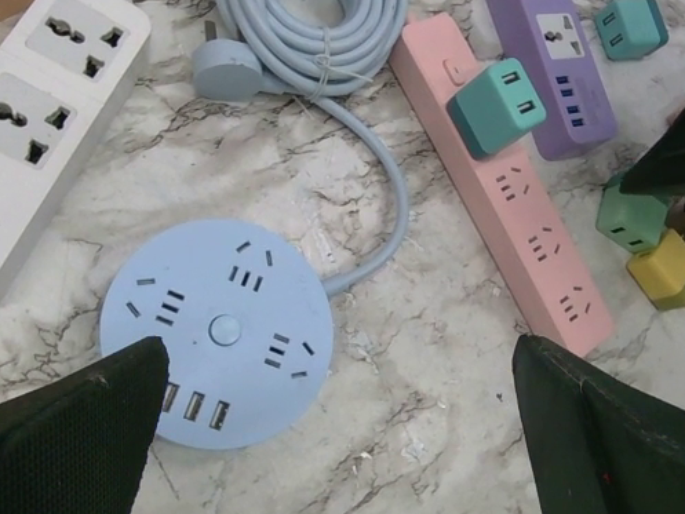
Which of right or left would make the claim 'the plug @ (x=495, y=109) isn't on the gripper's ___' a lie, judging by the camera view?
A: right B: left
A
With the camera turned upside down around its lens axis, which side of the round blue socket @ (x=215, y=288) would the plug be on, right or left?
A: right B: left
B
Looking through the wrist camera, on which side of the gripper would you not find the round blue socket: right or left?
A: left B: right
B
